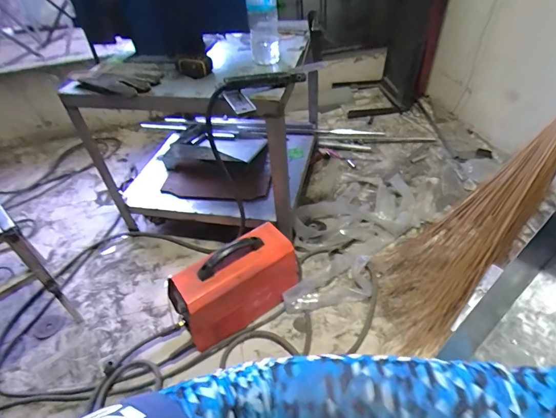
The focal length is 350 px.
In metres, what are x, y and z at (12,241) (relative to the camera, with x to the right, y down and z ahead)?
(-0.600, 0.072, 0.790)

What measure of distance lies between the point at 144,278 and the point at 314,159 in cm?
82.4

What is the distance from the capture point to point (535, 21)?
1.160 metres

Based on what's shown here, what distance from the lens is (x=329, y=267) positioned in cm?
108.2

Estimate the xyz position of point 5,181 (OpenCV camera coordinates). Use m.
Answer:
(-1.233, -0.127, 1.584)

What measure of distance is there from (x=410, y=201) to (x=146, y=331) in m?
0.928

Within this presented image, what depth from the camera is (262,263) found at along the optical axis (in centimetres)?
90.3

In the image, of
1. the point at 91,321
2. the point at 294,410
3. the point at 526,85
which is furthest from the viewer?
the point at 526,85

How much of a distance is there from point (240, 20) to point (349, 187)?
70.9 cm

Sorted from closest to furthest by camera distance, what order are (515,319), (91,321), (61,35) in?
(515,319)
(91,321)
(61,35)

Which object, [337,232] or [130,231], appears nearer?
[337,232]

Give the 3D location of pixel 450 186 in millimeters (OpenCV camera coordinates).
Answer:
(654, -84, 1321)

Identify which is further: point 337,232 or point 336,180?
point 336,180

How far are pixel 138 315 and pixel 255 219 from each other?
44.6 cm

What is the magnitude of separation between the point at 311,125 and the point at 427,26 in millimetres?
678

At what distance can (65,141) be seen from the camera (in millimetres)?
1697

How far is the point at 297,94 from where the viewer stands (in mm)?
1781

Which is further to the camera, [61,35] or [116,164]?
[61,35]

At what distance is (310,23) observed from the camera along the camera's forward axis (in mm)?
1009

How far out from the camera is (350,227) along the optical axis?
3.886ft

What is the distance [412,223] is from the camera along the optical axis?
3.832 ft

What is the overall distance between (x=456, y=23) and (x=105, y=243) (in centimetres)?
169.2

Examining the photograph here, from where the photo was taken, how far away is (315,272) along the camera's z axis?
1.069 m
